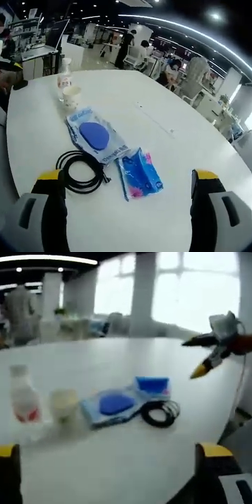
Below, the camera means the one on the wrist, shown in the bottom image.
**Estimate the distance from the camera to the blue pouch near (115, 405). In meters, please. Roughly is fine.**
0.4

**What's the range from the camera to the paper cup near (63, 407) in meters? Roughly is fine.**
0.3

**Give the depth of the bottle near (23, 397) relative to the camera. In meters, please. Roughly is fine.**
0.2

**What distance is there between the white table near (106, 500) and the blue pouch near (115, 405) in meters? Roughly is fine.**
0.3

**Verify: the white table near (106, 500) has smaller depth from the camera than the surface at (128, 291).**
yep

